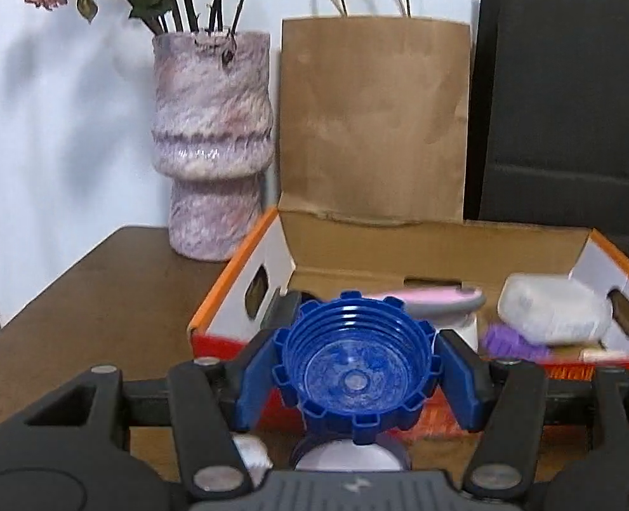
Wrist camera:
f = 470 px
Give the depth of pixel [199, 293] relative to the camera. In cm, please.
About 45 centimeters

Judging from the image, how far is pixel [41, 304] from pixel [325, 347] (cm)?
About 38 centimeters

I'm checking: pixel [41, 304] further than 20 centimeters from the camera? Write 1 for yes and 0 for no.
1

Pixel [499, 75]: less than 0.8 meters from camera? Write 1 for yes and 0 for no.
1

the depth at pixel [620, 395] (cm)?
About 8 centimeters

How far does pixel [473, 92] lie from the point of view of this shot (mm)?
About 484 millimeters

